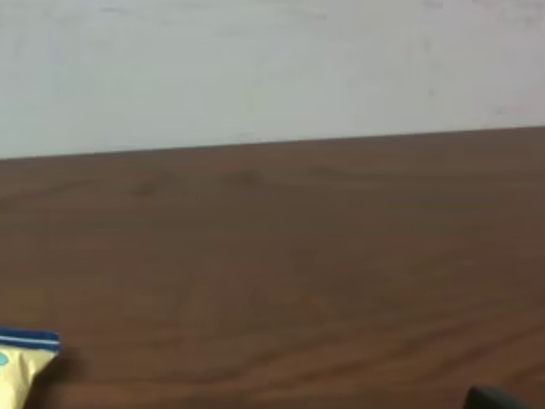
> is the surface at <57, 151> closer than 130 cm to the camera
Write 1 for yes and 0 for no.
1
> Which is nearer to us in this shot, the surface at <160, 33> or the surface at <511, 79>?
surface at <160, 33>
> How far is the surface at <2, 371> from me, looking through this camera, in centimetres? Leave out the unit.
25.7
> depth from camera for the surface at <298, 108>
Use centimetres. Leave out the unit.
61.1
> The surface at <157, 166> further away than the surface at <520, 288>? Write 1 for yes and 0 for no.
1
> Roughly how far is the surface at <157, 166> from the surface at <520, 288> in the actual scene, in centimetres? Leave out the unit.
31.7
